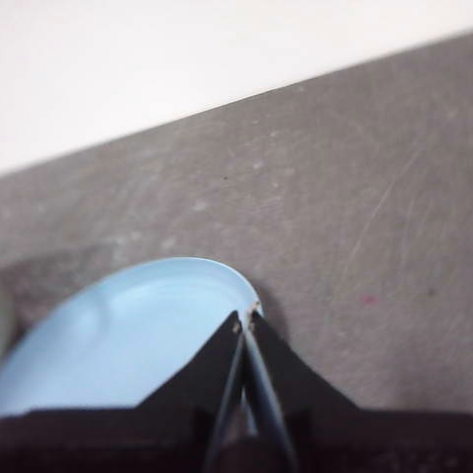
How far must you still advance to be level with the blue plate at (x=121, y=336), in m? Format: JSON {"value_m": 0.18}
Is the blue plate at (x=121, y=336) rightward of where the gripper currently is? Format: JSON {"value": false}
